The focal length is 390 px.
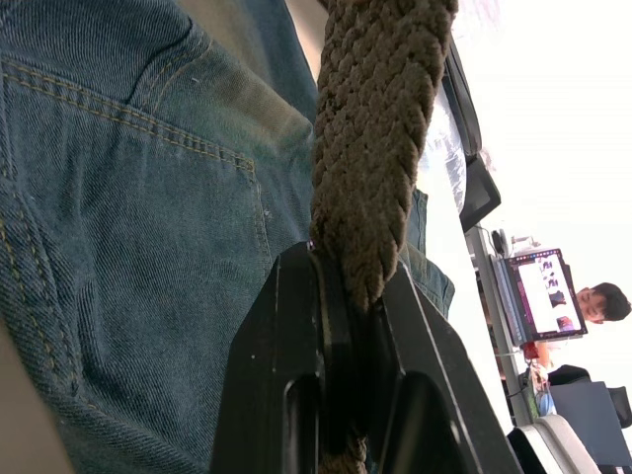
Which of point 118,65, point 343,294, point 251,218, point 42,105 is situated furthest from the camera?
point 251,218

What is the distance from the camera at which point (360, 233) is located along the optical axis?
0.067 metres

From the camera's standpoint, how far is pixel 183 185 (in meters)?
0.208

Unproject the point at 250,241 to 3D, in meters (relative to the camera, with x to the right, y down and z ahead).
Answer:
(-0.039, 0.003, 0.242)

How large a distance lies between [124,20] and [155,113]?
0.045 m

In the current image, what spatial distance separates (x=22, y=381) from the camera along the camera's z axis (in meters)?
0.123

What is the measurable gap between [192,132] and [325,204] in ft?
0.563

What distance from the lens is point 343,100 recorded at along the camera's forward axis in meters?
0.078

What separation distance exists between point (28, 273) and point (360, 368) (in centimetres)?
11.5

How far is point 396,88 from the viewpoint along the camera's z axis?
65mm

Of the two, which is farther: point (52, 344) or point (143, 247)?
point (143, 247)

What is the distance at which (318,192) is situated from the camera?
8.0 centimetres

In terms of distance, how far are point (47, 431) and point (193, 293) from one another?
3.02 inches

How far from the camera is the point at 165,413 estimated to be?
15.4cm

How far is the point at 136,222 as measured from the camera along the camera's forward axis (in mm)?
177

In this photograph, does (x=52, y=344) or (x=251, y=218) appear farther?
(x=251, y=218)

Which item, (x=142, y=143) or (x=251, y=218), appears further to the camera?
(x=251, y=218)

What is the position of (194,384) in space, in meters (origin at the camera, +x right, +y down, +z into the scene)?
(-0.052, 0.064, 0.169)

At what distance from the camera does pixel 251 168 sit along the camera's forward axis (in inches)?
10.27

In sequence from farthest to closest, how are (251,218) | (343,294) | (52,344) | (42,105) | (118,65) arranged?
(251,218), (118,65), (42,105), (52,344), (343,294)

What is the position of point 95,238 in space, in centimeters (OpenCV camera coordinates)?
(-8.8, 0.0, 15.6)

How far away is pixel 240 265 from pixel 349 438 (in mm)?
172

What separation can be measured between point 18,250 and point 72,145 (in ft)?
0.190
